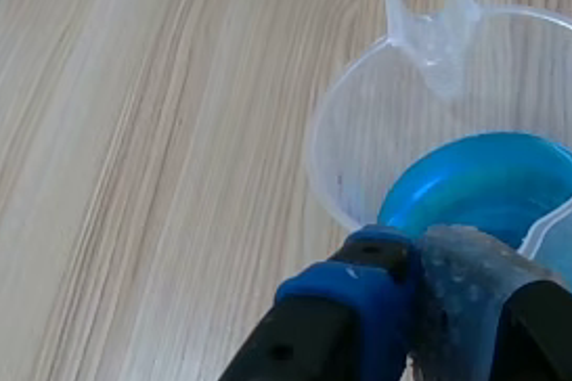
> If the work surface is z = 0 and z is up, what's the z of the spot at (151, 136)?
0 millimetres
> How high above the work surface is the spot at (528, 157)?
40 millimetres
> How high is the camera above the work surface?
260 millimetres
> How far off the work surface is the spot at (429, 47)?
77 millimetres
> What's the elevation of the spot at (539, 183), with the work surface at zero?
35 millimetres
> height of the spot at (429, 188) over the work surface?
33 millimetres
